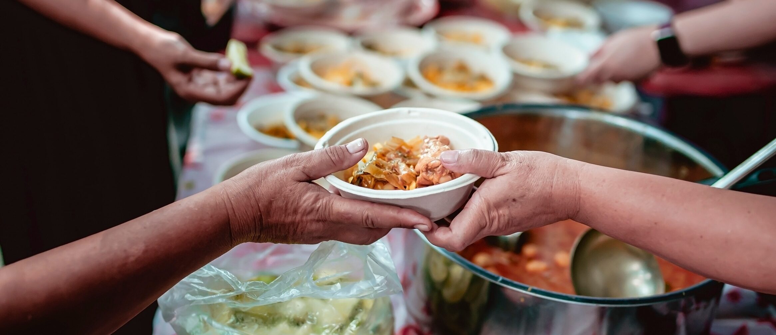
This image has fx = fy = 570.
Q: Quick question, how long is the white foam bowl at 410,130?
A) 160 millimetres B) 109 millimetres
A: A) 160 millimetres
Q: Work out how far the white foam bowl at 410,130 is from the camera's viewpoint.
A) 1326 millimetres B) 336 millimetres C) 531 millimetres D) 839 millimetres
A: C) 531 millimetres
